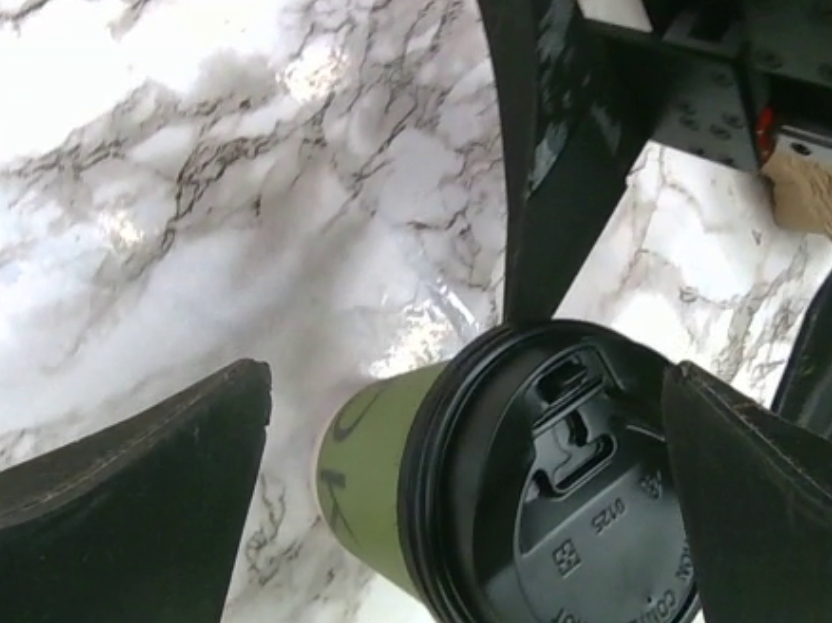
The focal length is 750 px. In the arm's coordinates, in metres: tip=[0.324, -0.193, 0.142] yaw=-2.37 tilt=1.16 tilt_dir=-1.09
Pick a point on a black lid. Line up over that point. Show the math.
Black lid: pixel (548, 536)
Going straight down, the gripper lands at: (273, 402)
Error right in the picture ≈ 0.027 m
Error up in the picture ≈ -0.033 m
Picture right, in the arm's axes = (cos(yaw), sin(yaw)) = (cos(-2.37), sin(-2.37)) = (-0.717, -0.697)
Picture up, in the arm's axes = (-sin(yaw), cos(yaw)) = (0.697, -0.717)
Move = error right * picture right + error up * picture up = 0.027 * (-0.717, -0.697) + (-0.033) * (0.697, -0.717) = (-0.042, 0.005) m
New position = tip + move = (0.324, -0.193) + (-0.042, 0.005) = (0.282, -0.188) m
Length of the move = sqrt((-0.042)^2 + 0.005^2) = 0.042 m
Lined up to begin with (within 0.02 m)? 0.042 >= 0.02, so no
